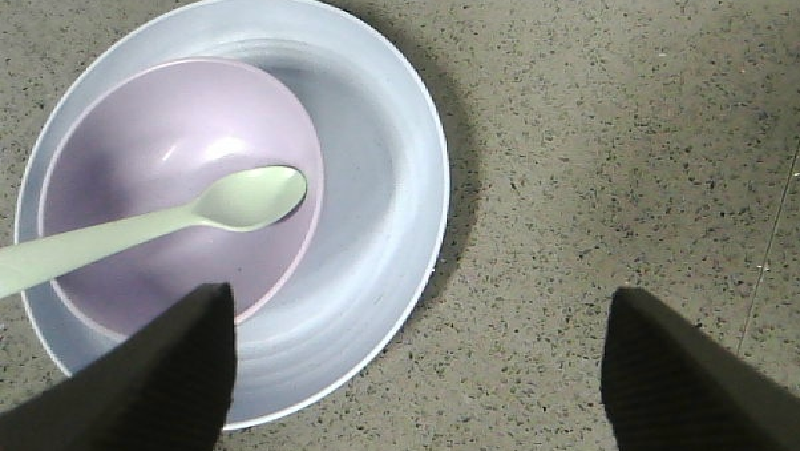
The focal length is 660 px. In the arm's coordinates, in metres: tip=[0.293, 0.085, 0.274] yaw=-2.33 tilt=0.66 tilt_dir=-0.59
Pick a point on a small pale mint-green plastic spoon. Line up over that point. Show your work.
Small pale mint-green plastic spoon: at (249, 200)
Spot straight below the gripper: (473, 347)
Offset right in the image ≈ -0.112 m
Offset up in the image ≈ 0.069 m
Image right, in the arm's axes = (cos(yaw), sin(yaw)) = (cos(-2.33), sin(-2.33)) = (-0.688, -0.725)
Image up, in the arm's axes = (-sin(yaw), cos(yaw)) = (0.725, -0.688)
Move = offset right × image right + offset up × image up = -0.112 × (-0.688, -0.725) + 0.069 × (0.725, -0.688) = (0.127, 0.034) m
Target = tip + move = (0.293, 0.085) + (0.127, 0.034) = (0.420, 0.119) m
Length of the move = √(0.127² + 0.034²) = 0.131 m
Lined up before the move (within 0.02 m)? 0.131 ≥ 0.02, so no
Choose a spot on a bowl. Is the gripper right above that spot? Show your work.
Bowl: at (188, 123)
Spot straight below the gripper: (473, 347)
Offset right in the image ≈ -0.150 m
Offset up in the image ≈ 0.111 m
Image right, in the arm's axes = (cos(yaw), sin(yaw)) = (cos(-2.33), sin(-2.33)) = (-0.688, -0.725)
Image up, in the arm's axes = (-sin(yaw), cos(yaw)) = (0.725, -0.688)
Move = offset right × image right + offset up × image up = -0.150 × (-0.688, -0.725) + 0.111 × (0.725, -0.688) = (0.184, 0.032) m
Target = tip + move = (0.293, 0.085) + (0.184, 0.032) = (0.477, 0.117) m
Length of the move = √(0.184² + 0.032²) = 0.187 m
Lined up (within 0.02 m)? 0.187 ≥ 0.02, so no
